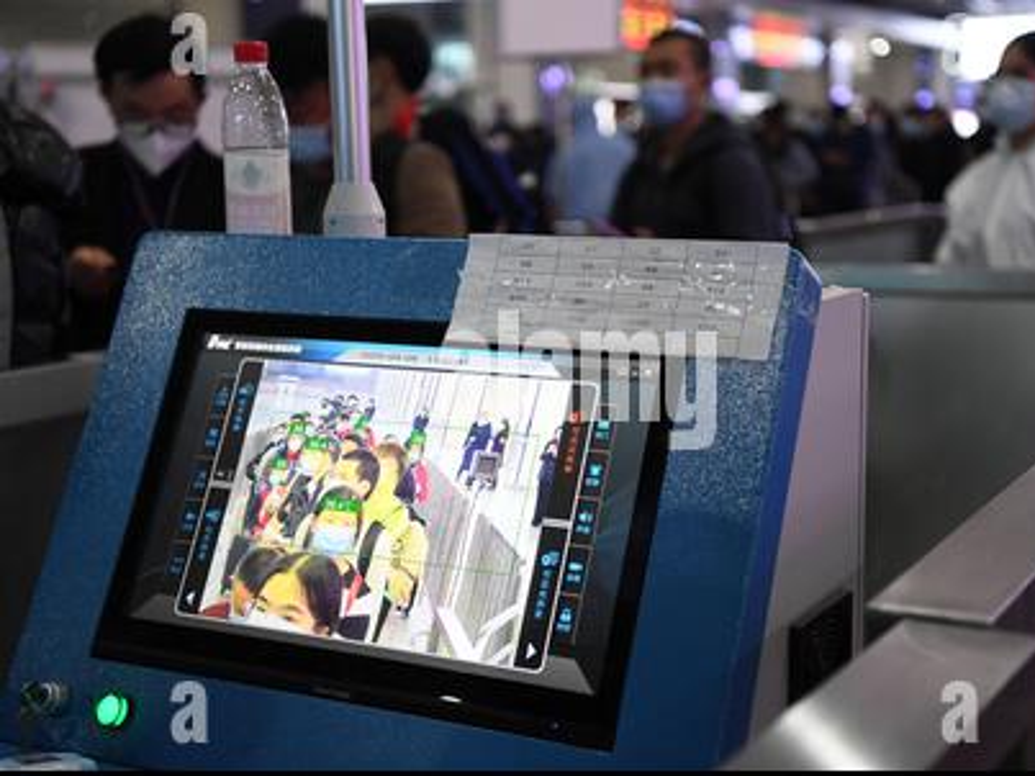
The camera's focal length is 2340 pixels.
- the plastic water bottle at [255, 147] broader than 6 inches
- No
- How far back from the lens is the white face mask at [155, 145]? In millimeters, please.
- 4514 millimeters
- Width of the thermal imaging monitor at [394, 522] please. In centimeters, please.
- 54.8 centimeters
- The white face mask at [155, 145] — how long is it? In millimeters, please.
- 135 millimeters
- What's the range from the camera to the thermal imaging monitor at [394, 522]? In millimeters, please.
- 2503 millimeters
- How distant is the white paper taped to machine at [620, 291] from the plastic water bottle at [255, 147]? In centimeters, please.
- 59.2 centimeters
